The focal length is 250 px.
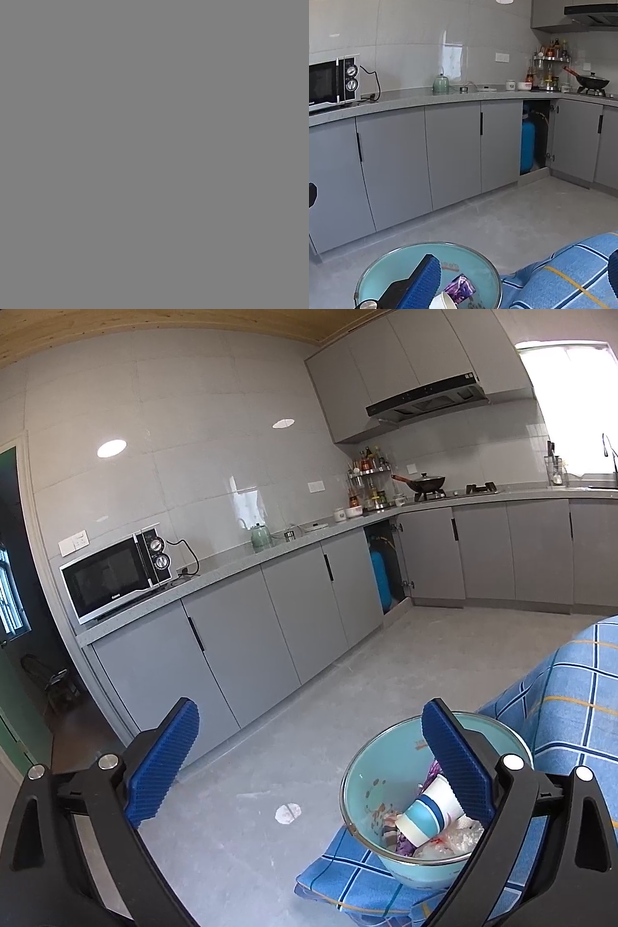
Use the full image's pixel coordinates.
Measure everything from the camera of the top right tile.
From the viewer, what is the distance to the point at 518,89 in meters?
2.149

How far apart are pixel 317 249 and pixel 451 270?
45.34 inches

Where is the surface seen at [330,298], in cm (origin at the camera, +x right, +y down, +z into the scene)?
(-71.0, 65.4, 95.4)

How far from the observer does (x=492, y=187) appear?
1873mm

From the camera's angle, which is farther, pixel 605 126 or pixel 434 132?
pixel 605 126

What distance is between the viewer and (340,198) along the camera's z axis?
4.017 ft

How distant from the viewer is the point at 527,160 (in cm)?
214.8

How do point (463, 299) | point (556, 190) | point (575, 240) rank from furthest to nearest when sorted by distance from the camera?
1. point (556, 190)
2. point (575, 240)
3. point (463, 299)

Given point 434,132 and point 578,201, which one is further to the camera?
point 578,201

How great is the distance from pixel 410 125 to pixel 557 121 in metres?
1.360

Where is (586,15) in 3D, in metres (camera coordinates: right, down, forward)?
(1.017, -1.334, 1.833)

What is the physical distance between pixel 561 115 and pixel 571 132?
179mm

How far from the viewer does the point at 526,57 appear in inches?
99.46

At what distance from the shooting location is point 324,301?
0.935 meters

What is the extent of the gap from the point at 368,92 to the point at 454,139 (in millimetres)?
786

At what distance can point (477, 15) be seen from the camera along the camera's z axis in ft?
6.830

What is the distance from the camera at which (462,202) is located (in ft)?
5.889
